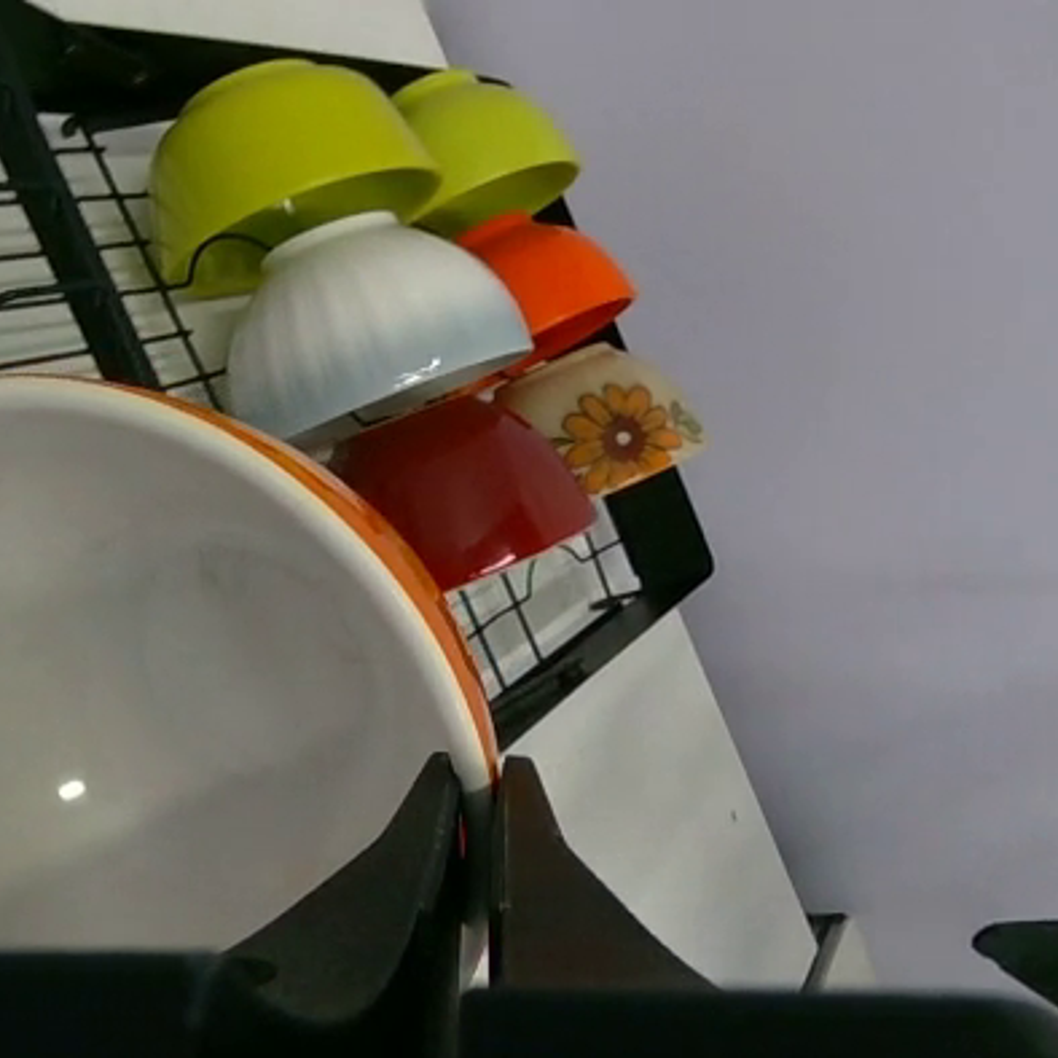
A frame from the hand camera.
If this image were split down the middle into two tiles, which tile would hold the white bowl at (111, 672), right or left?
left
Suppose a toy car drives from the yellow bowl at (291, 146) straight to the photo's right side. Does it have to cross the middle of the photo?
yes
